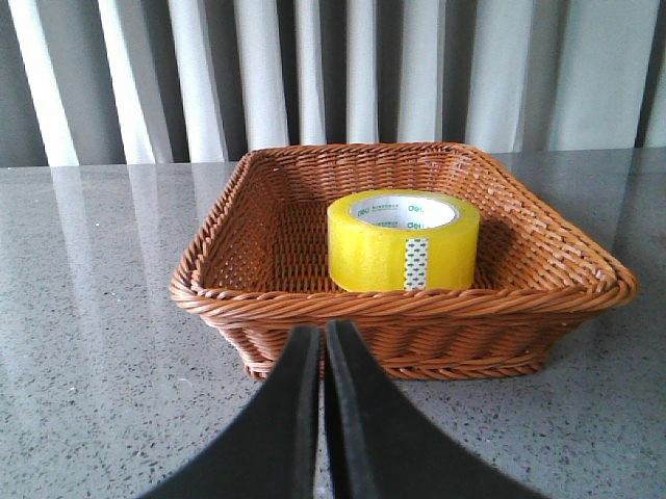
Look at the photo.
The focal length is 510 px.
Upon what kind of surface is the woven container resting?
A grey speckled countertop
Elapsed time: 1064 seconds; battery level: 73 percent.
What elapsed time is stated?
1064 seconds
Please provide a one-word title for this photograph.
Basket
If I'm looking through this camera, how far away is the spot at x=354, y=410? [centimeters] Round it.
8 centimeters or so.
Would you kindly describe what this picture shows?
A brown wicker basket holding a round yellow object with a pale top rests on a speckled grey surface, with pale vertical folds or panels behind it and a dark gripper part in the foreground.
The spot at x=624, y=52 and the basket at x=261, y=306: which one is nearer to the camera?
Looks like the basket at x=261, y=306.
